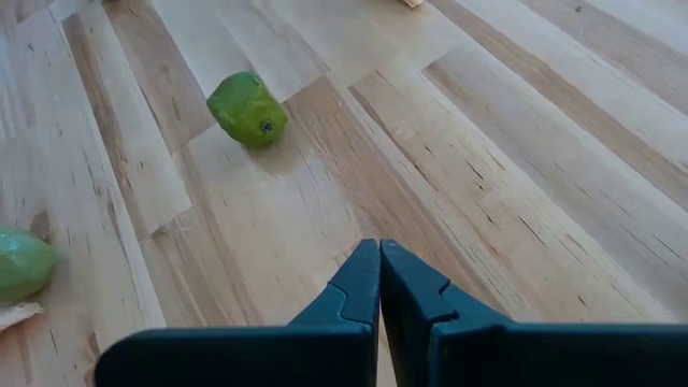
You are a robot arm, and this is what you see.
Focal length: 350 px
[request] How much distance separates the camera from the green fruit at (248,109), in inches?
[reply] It's roughly 8 in from the lens.
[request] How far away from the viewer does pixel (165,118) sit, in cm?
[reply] Approximately 27 cm.
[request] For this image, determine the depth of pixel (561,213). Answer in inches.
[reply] Approximately 7 in.
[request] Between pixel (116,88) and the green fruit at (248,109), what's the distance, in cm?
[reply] About 17 cm apart.
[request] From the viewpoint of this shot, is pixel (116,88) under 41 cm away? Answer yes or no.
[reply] yes
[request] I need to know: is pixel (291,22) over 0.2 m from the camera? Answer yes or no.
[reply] yes
